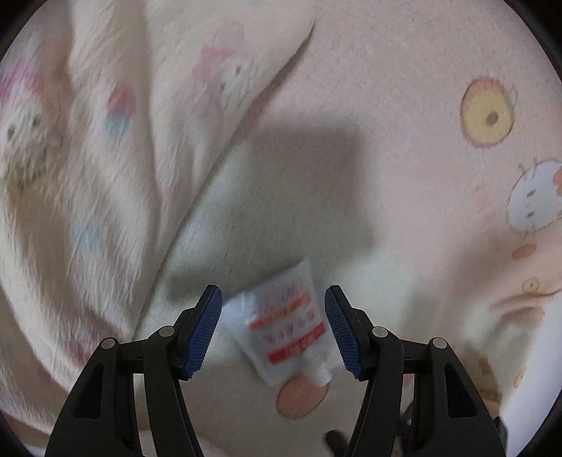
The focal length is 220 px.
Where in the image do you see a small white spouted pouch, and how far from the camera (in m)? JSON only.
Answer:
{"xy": [284, 323], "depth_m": 0.149}

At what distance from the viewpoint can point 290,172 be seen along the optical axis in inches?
6.02

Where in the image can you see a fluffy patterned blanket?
[87,175]

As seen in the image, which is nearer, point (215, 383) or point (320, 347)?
point (215, 383)

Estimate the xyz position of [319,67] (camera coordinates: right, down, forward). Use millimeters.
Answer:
(31, -130, 128)

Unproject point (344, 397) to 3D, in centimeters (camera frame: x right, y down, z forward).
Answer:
(7.1, 17.5, 17.7)

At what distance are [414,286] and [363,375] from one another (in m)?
0.216

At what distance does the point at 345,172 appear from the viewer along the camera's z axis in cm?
16.8

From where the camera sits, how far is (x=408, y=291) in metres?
0.220

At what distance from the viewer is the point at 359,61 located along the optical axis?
133 mm

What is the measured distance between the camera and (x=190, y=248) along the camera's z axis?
126 mm

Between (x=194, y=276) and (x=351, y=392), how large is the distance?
0.206 meters

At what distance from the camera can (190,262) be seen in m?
0.126

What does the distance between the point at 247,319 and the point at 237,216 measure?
70mm

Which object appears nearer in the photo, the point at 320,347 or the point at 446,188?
the point at 320,347

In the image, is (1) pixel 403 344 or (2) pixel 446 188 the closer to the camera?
(1) pixel 403 344

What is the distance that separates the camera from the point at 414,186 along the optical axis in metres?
0.199

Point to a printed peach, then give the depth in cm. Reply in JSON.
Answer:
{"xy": [302, 397], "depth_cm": 15.6}

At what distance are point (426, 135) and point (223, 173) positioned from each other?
22.2 centimetres

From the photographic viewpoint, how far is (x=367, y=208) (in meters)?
0.184
